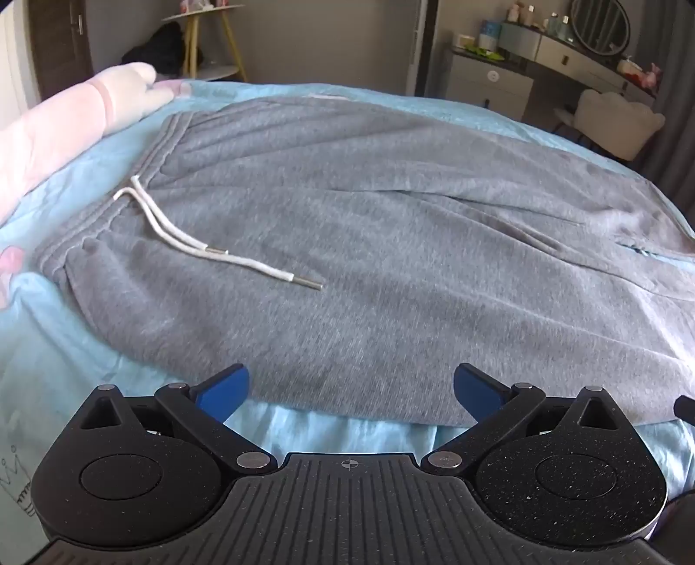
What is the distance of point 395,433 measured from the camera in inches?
7.19

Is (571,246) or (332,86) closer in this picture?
(571,246)

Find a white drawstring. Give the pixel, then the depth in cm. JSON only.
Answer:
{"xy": [183, 235], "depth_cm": 25.9}

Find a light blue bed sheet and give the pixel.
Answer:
(65,348)

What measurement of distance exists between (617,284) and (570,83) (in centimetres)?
148.7

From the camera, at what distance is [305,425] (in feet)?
0.597

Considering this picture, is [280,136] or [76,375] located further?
[280,136]

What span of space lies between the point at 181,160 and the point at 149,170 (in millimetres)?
43

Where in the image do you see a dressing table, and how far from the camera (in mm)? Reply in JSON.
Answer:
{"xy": [565, 57], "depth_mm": 916}

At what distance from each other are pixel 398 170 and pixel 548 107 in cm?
150.3

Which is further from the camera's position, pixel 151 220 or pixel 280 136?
pixel 280 136

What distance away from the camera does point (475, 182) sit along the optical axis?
30.7 cm

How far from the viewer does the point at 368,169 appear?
31.8 centimetres

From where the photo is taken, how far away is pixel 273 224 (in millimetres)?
281

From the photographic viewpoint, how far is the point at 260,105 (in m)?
0.411

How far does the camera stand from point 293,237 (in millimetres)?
276

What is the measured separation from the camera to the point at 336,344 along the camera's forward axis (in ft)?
0.701

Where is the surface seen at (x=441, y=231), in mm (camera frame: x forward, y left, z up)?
(287, -84, 53)

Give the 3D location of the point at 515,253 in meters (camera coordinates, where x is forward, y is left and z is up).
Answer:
(0.277, -0.156, 0.035)

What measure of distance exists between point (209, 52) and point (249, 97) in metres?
1.568
